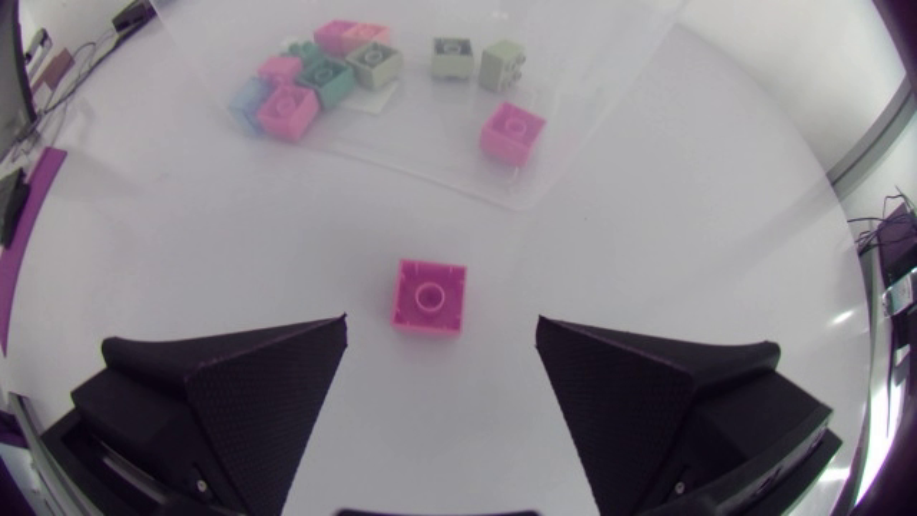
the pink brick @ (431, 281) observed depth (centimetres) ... 15
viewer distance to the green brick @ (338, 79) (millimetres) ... 202
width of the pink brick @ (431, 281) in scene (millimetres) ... 30
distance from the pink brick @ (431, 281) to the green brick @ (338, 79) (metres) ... 0.16
